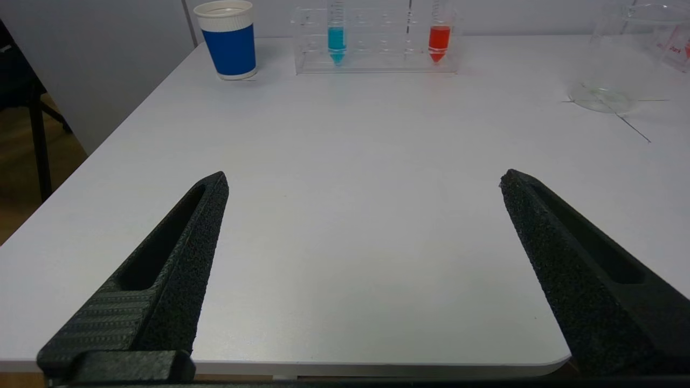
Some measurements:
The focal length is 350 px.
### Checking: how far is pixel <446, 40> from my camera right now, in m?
0.49

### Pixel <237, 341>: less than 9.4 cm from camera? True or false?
false

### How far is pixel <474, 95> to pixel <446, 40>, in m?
0.10

